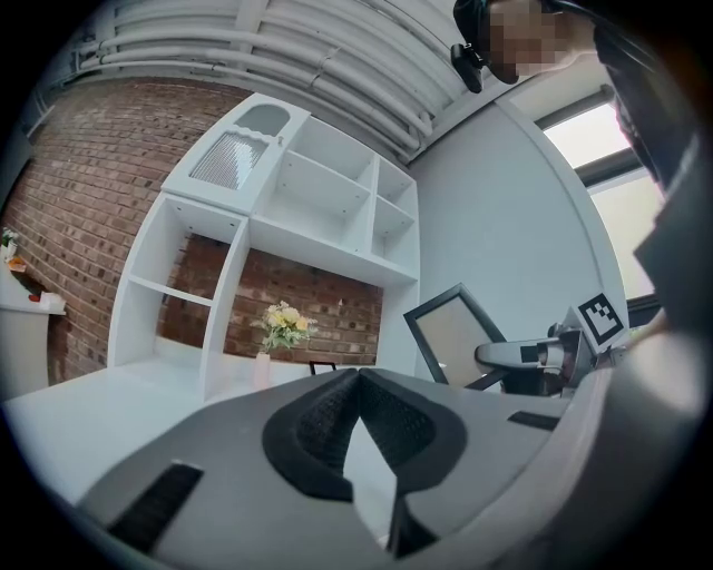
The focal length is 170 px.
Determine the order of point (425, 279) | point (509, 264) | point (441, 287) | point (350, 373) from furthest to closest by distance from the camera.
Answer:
point (425, 279) → point (441, 287) → point (509, 264) → point (350, 373)

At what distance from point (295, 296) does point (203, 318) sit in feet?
1.300

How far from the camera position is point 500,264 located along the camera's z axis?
0.684 meters

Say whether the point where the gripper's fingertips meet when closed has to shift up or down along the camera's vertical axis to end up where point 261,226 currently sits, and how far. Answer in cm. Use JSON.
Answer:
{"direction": "up", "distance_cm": 22.2}

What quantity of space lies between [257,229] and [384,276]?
53.0cm

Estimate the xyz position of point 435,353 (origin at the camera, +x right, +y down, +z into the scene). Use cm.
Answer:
(11.2, 10.0, 21.5)

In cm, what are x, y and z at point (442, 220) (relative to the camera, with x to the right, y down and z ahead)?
(60.6, -43.1, 105.5)

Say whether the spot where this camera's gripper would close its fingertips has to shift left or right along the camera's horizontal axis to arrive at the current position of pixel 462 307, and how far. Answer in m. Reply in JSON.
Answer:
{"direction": "right", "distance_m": 0.155}

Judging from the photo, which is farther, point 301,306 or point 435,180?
point 435,180

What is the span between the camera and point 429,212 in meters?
1.172

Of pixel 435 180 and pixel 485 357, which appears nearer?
pixel 485 357

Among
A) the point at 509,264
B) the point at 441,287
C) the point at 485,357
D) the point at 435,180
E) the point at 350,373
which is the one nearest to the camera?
the point at 350,373

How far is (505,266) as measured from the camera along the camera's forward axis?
0.664 meters

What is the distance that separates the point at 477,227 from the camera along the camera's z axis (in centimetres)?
83.0

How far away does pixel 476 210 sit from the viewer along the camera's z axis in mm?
850

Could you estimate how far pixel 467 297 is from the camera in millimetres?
231

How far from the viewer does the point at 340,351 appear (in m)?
0.801

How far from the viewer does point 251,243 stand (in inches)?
22.17

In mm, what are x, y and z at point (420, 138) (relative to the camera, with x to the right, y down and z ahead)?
(561, -1251, 1136)

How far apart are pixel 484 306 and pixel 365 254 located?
0.651 m

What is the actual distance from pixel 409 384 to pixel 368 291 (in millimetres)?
878

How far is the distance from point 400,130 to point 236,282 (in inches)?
59.74

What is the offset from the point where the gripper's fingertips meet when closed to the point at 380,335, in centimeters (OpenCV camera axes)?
(11.9, 21.9, 72.5)

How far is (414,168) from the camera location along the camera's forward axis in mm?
1443

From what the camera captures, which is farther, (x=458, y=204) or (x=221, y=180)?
(x=458, y=204)

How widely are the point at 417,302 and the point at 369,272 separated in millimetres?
243

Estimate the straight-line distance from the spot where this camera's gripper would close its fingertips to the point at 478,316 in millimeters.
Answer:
196
